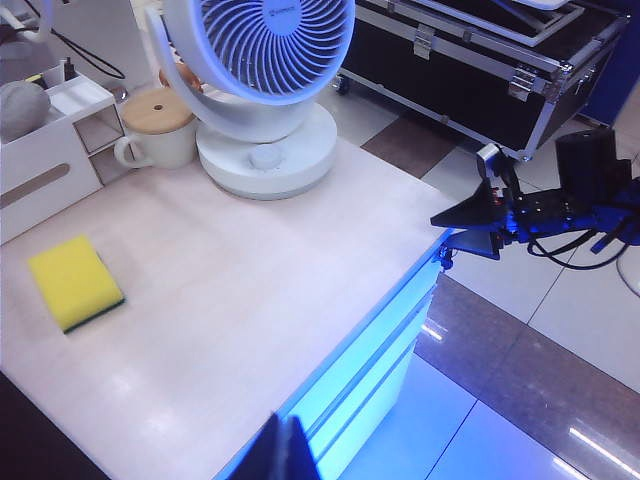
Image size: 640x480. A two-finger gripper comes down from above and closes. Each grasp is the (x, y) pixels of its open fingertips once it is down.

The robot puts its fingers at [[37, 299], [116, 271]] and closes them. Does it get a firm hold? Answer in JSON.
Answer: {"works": true}

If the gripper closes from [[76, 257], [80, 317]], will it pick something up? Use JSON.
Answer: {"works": false, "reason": "too_narrow"}

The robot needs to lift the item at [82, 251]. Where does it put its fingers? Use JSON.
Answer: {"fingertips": [[38, 305], [116, 267]]}

